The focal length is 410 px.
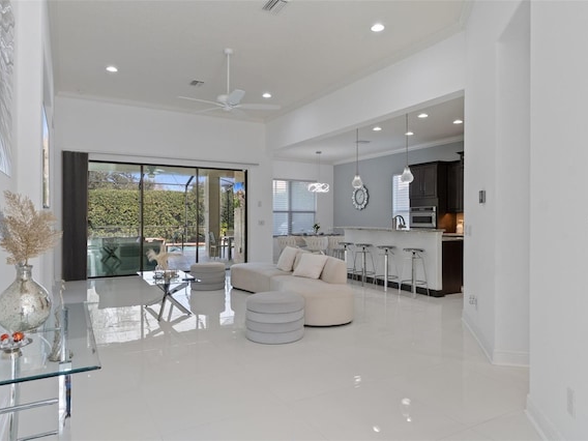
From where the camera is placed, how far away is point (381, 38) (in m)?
5.29

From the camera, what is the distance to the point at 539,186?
2516 mm

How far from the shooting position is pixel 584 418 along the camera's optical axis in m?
1.96

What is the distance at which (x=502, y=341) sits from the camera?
359 cm

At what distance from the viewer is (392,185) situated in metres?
11.2

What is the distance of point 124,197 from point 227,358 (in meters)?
5.95

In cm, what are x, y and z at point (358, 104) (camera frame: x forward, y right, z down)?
(670, 107, -192)

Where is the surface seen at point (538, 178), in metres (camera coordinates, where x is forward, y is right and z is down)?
(2.54, 1.53, -0.26)

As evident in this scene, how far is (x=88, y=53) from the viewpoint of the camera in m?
5.81

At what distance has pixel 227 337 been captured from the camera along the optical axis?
4389mm

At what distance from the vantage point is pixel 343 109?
7091mm

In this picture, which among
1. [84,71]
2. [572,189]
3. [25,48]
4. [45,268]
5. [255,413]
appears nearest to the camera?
[572,189]

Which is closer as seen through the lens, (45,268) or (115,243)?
(45,268)

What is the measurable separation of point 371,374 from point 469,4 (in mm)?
3949

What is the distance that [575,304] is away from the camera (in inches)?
81.1

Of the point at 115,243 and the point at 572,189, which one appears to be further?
the point at 115,243

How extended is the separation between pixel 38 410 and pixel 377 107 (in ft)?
18.1

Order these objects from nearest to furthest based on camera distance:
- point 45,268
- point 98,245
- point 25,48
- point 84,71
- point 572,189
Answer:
point 572,189
point 25,48
point 45,268
point 84,71
point 98,245

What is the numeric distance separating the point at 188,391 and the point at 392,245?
5.27 m

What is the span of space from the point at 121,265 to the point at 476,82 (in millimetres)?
7525

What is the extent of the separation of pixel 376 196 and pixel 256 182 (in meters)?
3.88

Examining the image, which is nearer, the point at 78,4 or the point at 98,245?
the point at 78,4

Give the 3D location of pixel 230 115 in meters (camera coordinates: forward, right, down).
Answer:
(9.17, -1.43, -2.36)
